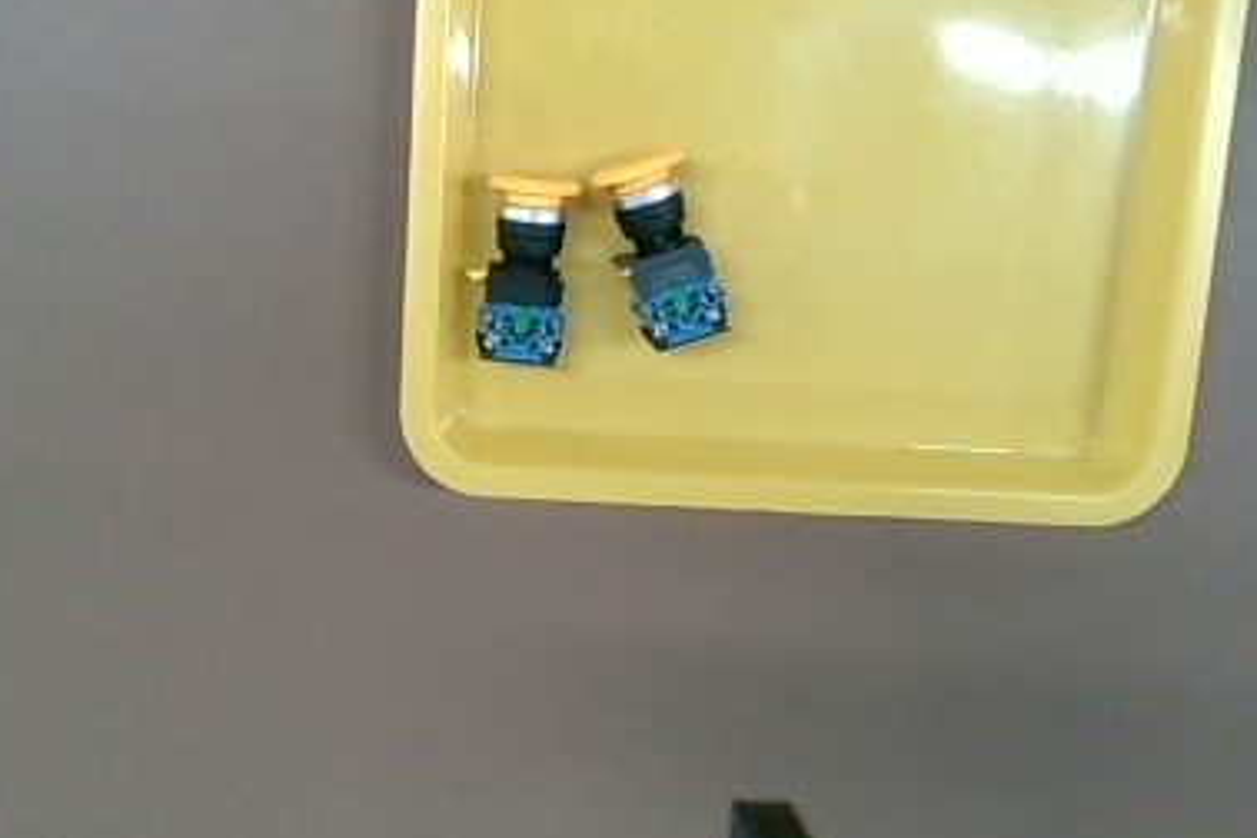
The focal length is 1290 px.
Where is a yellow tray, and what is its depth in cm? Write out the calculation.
Pixel: (946, 91)
Opposite edges: (410, 168), (1217, 207)
Span in pixels = √((1217 − 410)² + (207 − 168)²) = 808 px
Real span ≈ 33.6 cm
Distance = focal length × real span ÷ span in pixels = 1290 × 33.6 ÷ 808 = 53.6 cm
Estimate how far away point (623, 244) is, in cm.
56.2
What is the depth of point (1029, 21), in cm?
54.1
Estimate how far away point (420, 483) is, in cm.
58.2
